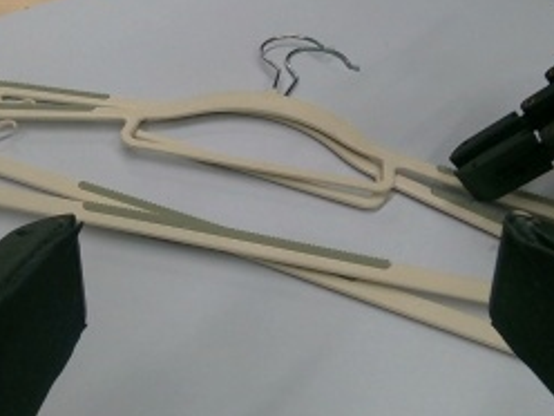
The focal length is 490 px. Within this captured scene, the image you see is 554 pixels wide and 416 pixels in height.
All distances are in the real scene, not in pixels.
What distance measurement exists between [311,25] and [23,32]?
0.22 m

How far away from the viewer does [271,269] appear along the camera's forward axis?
23.0 centimetres

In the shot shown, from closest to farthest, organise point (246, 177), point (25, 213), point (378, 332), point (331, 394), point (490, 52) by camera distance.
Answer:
point (331, 394)
point (378, 332)
point (25, 213)
point (246, 177)
point (490, 52)

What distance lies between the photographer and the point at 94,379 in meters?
0.18

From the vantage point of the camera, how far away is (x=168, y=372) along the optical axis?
190 millimetres

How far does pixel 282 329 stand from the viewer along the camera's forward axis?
209mm

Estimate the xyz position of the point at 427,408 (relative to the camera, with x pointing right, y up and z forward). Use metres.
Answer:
(0.059, -0.078, 0.194)

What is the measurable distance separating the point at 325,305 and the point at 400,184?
0.09m

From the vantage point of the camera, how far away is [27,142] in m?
0.27

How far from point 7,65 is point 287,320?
0.26 m

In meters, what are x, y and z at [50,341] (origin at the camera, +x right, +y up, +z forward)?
(-0.039, -0.023, 0.080)

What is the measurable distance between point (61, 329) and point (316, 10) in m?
0.39

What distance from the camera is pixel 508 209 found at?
10.70 inches

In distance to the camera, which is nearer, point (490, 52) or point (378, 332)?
point (378, 332)

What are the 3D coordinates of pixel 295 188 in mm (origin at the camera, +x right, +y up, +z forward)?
(10, 10, 268)

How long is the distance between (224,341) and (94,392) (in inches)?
2.16

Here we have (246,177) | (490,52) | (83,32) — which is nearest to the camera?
(246,177)

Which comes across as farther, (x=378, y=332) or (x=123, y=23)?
(x=123, y=23)

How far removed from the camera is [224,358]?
0.20 meters

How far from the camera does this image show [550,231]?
0.09m

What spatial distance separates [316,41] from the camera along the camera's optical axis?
37.7 cm

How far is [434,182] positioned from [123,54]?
227 mm

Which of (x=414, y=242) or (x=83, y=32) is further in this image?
(x=83, y=32)
